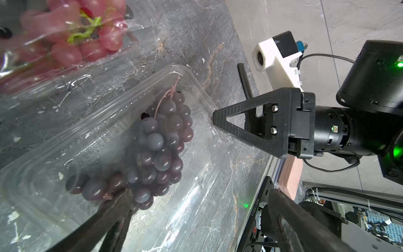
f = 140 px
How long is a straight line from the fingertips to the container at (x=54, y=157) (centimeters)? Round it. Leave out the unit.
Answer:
15
